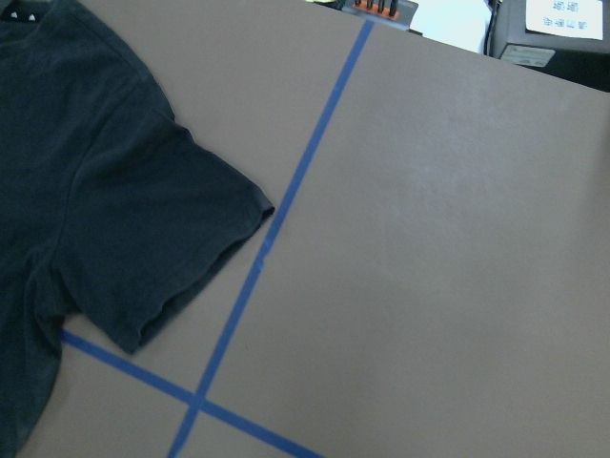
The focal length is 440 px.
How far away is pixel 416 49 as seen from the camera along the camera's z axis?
1.452 feet

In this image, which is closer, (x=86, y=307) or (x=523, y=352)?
(x=523, y=352)

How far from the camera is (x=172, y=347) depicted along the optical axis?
0.389 meters

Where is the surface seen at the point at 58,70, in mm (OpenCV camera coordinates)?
(-264, -168, 468)

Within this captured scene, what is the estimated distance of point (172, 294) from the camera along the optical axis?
398mm

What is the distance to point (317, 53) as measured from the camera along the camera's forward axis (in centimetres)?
45.0

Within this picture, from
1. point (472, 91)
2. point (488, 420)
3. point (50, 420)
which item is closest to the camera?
point (488, 420)

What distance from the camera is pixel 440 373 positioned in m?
0.366

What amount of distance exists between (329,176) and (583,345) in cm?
25.9

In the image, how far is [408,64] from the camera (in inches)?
17.29

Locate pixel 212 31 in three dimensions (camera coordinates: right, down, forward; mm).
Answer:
(-100, -209, 468)

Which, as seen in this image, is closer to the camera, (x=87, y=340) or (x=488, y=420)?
(x=488, y=420)

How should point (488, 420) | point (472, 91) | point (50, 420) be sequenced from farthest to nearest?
point (472, 91) → point (50, 420) → point (488, 420)

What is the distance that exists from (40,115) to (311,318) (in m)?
0.350

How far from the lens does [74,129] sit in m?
0.444

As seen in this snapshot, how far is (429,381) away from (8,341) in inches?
14.75

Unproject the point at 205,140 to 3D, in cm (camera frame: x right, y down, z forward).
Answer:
(-10.0, -8.6, 43.8)

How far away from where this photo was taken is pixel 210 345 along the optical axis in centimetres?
38.6

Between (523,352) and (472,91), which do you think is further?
(472,91)

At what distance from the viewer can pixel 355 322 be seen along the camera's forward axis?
15.01 inches

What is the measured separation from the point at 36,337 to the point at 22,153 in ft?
0.614

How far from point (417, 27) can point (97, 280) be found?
0.474 meters

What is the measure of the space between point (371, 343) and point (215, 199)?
0.194 metres
